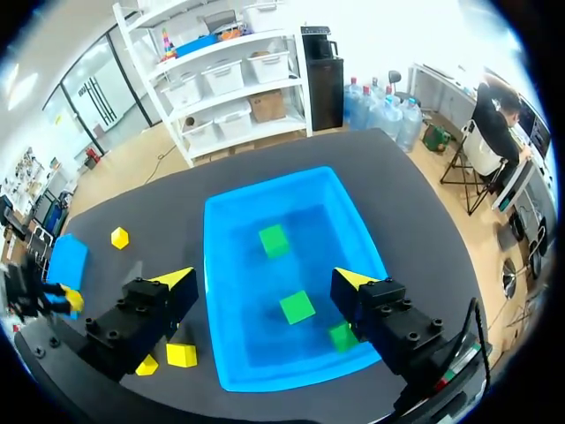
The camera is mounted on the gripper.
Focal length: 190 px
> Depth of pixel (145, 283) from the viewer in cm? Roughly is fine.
7
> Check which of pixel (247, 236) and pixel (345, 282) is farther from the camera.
pixel (247, 236)
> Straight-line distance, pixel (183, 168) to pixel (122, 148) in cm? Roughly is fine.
234
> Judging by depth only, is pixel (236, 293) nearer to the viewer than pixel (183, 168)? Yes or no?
Yes
